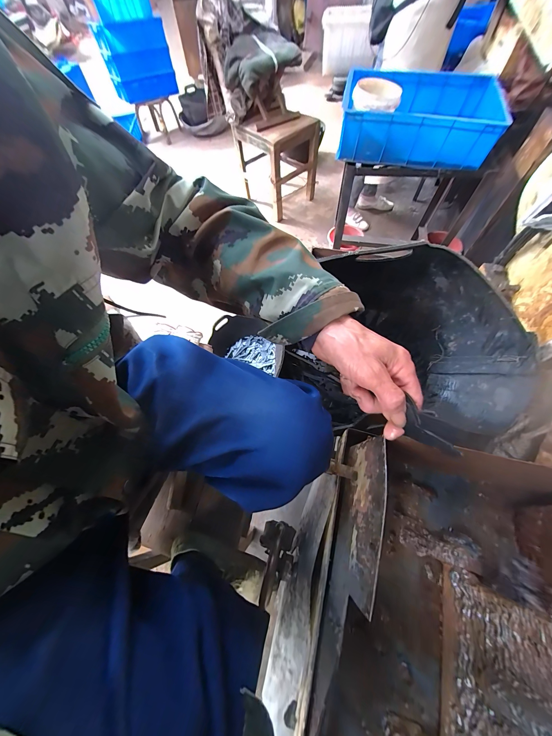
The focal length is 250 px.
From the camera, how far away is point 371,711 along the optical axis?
299 mm

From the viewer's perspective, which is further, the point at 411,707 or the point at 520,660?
the point at 411,707

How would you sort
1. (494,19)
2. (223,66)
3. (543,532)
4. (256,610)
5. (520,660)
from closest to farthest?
(520,660), (543,532), (256,610), (494,19), (223,66)

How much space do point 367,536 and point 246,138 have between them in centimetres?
230.8

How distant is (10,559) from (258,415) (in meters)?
0.209

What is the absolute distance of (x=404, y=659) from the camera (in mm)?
319

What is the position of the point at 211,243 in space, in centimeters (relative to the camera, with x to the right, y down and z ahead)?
(-7.1, -13.8, 27.5)

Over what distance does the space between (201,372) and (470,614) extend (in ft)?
1.372

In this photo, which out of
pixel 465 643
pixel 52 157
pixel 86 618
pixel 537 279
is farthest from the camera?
pixel 537 279

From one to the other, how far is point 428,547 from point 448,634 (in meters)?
0.087

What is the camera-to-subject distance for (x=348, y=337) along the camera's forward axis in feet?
0.759

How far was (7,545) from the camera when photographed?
18.4cm

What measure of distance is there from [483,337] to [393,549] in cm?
39.7

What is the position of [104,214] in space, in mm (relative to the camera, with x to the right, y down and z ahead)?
(-145, -129, 210)

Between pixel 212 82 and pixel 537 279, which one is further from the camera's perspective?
pixel 212 82

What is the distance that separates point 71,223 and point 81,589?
0.996 feet

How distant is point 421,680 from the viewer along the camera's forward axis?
0.309m

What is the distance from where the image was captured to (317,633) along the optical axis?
0.291 metres

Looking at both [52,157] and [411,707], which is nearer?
[52,157]

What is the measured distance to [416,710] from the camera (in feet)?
0.975

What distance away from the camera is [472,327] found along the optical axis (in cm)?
46.9

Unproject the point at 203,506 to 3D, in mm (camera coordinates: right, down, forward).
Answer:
(-187, 355, 638)

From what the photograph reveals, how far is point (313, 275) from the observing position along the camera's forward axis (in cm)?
24.8
